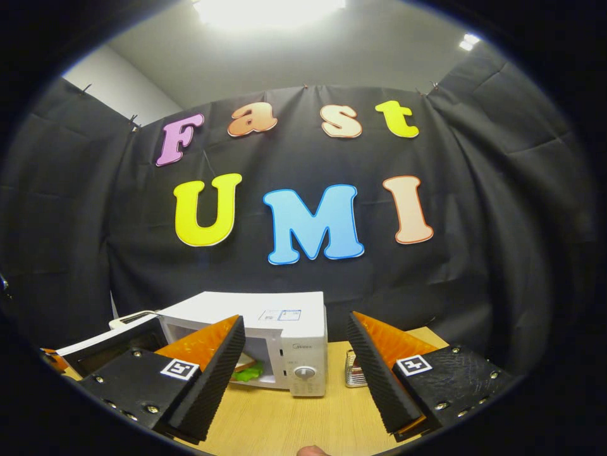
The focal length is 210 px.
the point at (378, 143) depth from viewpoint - 30.0 inches
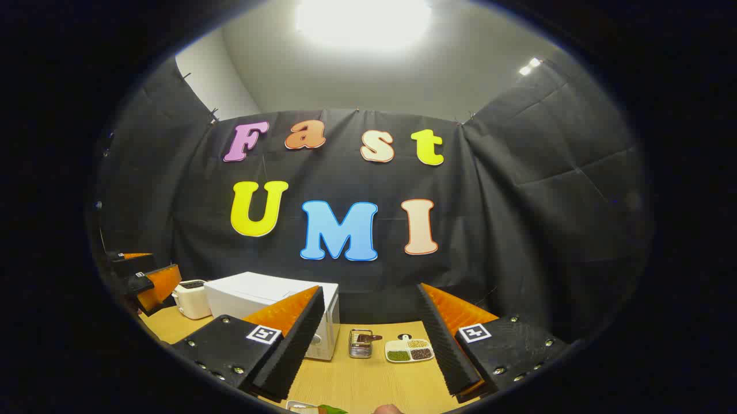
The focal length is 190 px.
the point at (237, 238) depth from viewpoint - 28.4 inches
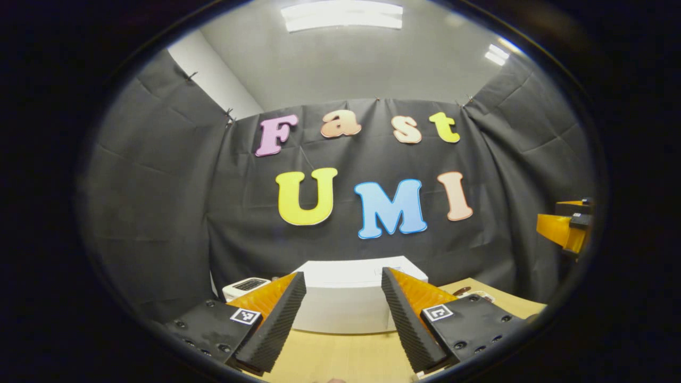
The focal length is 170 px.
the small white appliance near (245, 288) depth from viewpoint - 19.8 inches
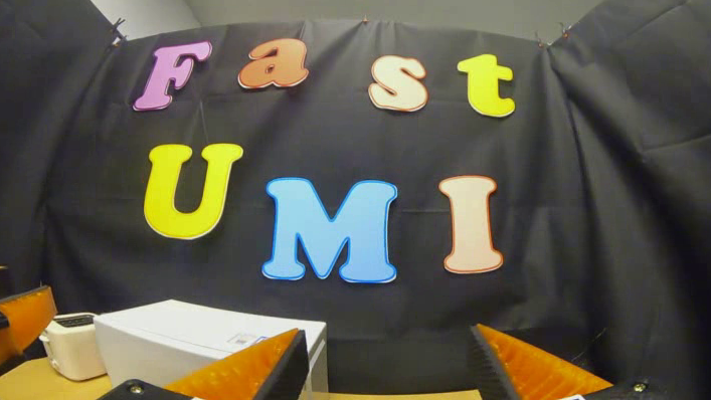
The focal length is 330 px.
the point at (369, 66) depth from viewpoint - 37.3 inches
